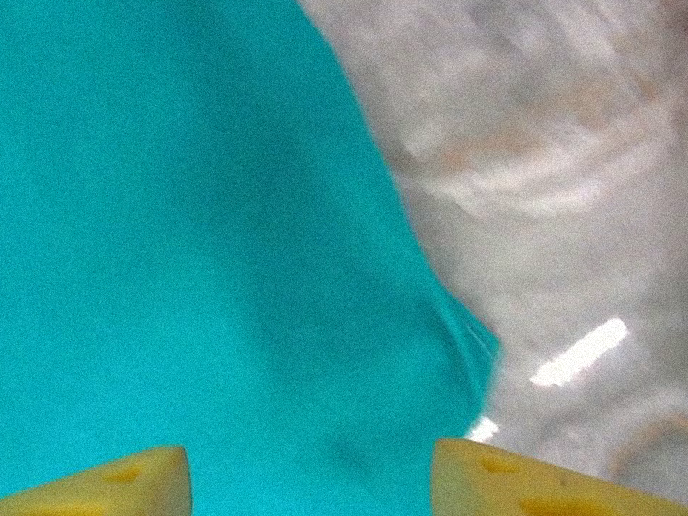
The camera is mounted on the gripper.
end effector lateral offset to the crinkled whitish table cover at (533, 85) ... 2.4in to the right
